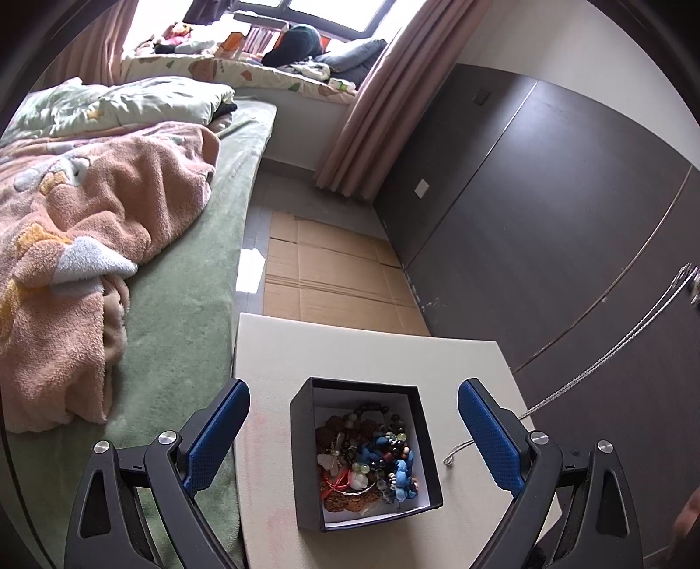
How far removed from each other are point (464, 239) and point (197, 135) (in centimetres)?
97.1

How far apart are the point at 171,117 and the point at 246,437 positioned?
647 mm

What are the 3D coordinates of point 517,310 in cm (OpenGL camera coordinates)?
(52.5, -1.9, -74.3)

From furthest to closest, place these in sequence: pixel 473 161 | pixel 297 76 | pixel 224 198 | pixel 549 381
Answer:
pixel 297 76
pixel 473 161
pixel 549 381
pixel 224 198

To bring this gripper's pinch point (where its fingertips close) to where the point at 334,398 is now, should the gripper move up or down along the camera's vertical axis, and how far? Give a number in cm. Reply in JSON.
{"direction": "down", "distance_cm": 4.3}

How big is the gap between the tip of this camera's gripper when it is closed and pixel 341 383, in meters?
0.076

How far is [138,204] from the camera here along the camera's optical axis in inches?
9.07

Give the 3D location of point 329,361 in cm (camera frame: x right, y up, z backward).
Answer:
(-2.4, -6.0, -28.0)

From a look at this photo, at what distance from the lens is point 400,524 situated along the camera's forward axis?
0.185 meters

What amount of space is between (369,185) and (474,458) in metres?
1.596

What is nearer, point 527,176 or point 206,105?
point 206,105

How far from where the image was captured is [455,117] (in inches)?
41.92

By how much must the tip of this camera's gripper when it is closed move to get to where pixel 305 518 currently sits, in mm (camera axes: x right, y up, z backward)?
(-33, -118, -15)

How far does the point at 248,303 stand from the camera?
821mm

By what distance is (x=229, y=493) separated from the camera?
0.507ft

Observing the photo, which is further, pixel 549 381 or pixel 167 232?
pixel 549 381

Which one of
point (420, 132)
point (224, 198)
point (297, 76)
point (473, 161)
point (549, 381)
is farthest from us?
point (420, 132)

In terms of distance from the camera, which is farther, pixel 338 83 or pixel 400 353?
pixel 338 83

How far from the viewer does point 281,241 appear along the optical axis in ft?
3.601

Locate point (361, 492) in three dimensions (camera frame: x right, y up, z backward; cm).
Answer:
(0.7, -15.1, -17.8)

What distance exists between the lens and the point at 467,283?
3.155 feet

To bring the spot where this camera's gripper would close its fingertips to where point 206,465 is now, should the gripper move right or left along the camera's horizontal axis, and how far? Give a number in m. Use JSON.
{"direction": "left", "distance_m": 0.046}

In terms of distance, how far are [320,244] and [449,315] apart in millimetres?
640

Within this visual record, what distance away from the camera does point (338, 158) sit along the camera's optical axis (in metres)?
1.354

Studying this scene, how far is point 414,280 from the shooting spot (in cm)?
125.6

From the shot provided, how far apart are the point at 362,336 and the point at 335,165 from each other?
1347 millimetres

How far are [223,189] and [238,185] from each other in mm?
49
